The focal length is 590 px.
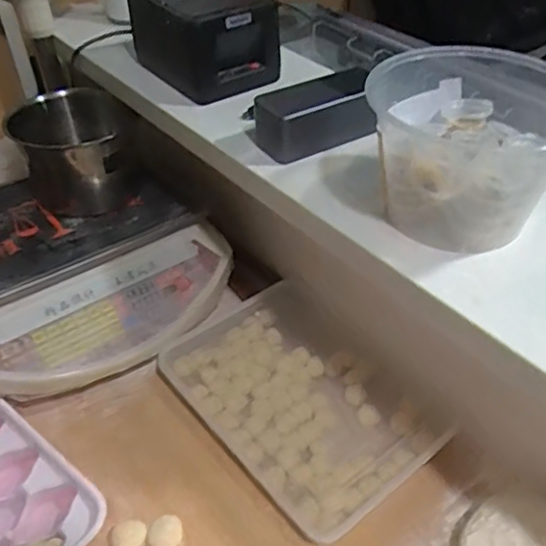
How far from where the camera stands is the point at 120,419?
65.4 cm

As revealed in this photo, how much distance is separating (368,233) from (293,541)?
0.299m

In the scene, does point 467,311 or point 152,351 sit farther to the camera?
point 152,351

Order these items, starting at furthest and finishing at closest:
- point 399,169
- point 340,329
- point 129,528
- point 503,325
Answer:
point 340,329, point 129,528, point 399,169, point 503,325

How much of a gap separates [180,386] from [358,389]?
0.659 feet

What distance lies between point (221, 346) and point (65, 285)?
0.188 metres

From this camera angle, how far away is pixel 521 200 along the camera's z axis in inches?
17.07

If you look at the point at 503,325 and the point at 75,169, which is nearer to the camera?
the point at 503,325

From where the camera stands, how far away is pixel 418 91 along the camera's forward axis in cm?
50.5

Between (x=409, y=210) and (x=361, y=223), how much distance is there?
44mm

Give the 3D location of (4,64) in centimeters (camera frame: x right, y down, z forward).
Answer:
(-40.3, -31.4, 93.0)

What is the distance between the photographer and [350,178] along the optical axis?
0.539 m

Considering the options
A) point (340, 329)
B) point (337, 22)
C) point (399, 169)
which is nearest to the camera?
point (399, 169)

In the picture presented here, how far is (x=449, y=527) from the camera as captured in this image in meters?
0.559

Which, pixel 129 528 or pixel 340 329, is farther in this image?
pixel 340 329

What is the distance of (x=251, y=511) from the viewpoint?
0.575 meters

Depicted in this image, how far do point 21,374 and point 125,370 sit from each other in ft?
0.348

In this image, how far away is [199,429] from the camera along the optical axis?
2.086ft

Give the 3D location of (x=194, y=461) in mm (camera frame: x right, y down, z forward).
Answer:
(-81, 196, 615)

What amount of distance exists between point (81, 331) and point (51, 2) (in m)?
0.449

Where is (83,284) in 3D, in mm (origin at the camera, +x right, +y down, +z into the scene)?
(-213, 13, 684)

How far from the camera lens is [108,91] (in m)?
0.750

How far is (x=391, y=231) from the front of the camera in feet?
1.615
